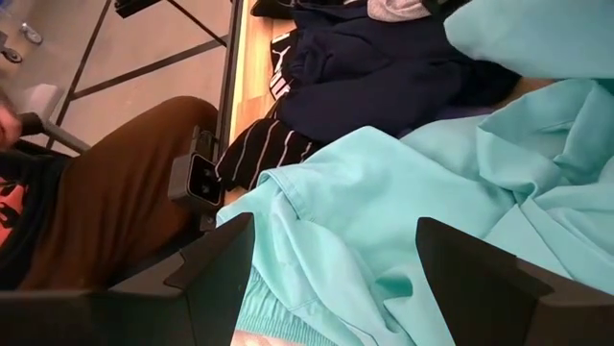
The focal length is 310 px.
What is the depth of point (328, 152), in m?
0.244
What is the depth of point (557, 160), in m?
0.174
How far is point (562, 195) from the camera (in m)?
0.148
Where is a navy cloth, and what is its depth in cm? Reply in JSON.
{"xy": [380, 72], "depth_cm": 27.6}
